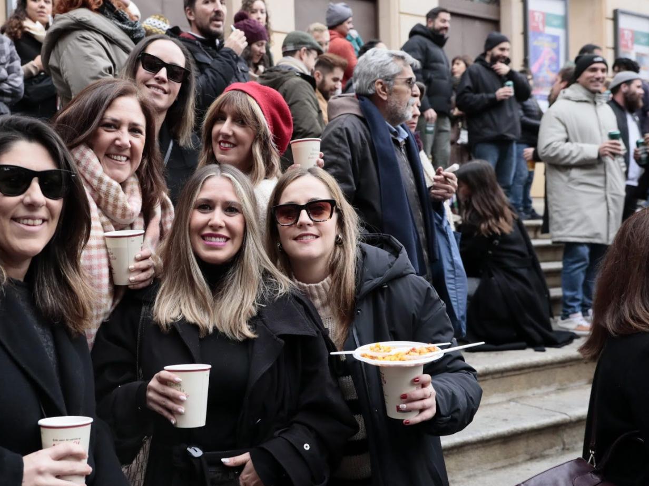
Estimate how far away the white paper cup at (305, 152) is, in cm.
384.4
